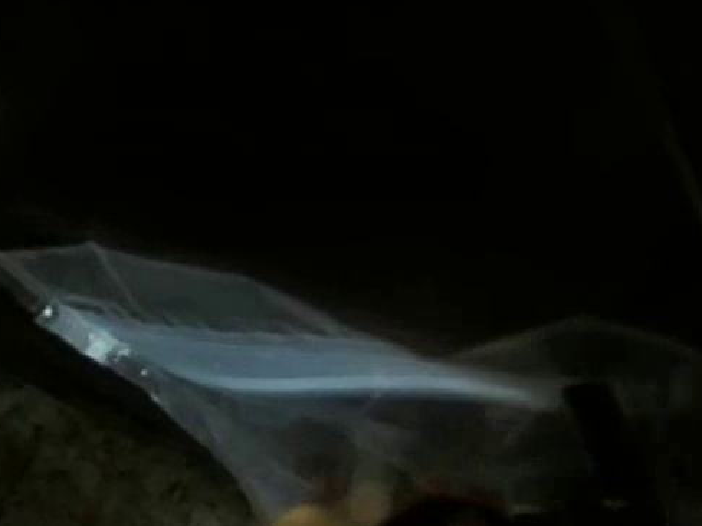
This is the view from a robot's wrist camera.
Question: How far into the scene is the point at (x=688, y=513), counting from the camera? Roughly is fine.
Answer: 14 centimeters

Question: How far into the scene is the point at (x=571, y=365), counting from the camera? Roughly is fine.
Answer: 16 centimeters

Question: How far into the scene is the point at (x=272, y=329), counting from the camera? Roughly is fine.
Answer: 20 centimeters

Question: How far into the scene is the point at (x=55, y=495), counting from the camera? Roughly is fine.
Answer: 54 centimeters

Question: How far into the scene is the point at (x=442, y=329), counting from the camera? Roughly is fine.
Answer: 17 centimeters

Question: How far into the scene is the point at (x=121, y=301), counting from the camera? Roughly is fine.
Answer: 21 centimeters

